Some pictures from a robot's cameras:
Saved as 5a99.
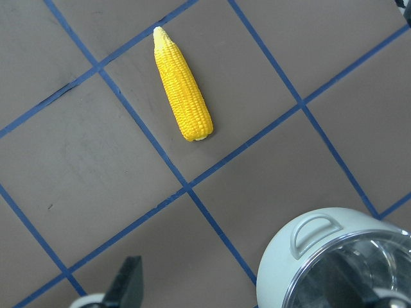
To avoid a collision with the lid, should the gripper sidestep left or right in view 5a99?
Left
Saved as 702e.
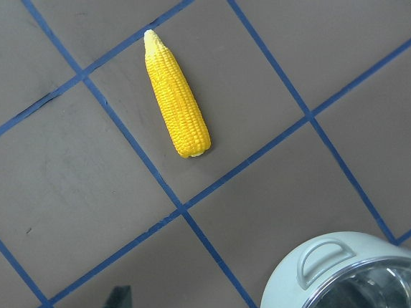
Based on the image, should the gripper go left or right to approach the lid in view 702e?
Right
